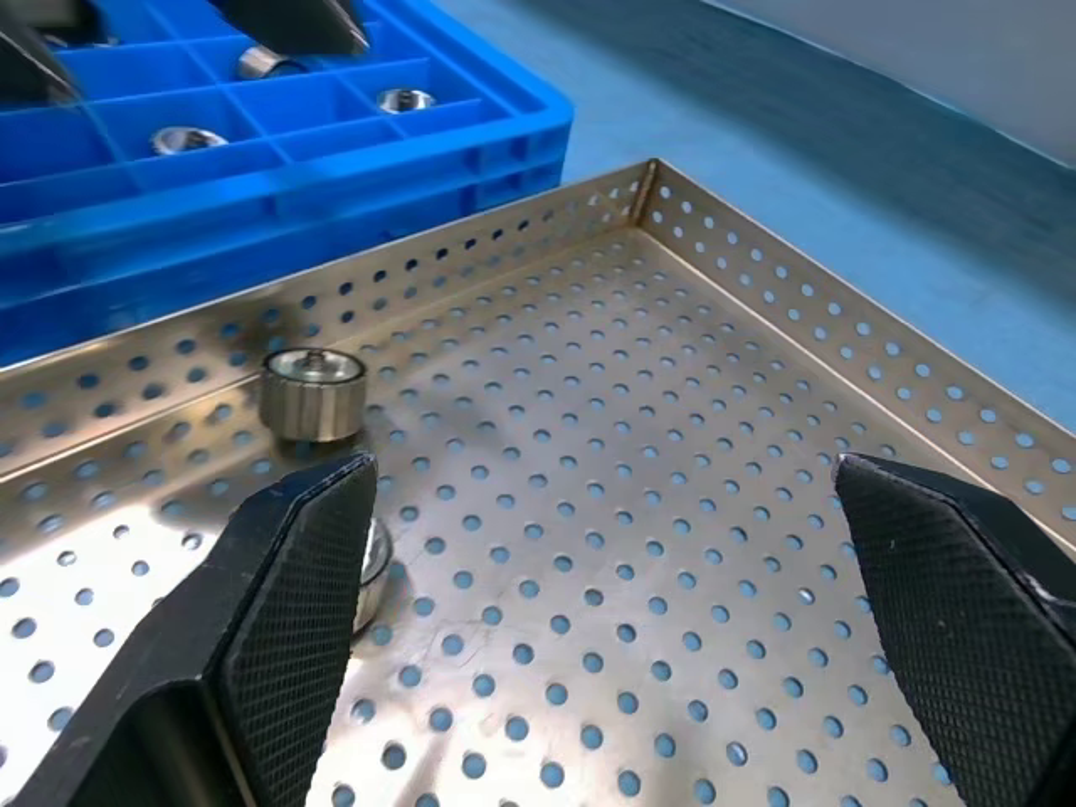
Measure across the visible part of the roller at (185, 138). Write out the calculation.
True span ≈ 2.6 cm
Edge pixels: (152, 144), (213, 133)
Apparent span = √((213 − 152)² + (144 − 133)²) = 62 px
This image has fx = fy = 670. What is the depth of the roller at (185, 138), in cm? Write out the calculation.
Distance = focal length × true span / apparent span = 670 × 2.6 / 62 = 28.1 cm
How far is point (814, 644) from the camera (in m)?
0.215
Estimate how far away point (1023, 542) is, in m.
0.068
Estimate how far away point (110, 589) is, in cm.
19.2
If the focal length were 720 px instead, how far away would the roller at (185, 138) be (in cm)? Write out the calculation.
Distance = focal length × true span / apparent span = 720 × 2.6 / 62 = 30.2 cm
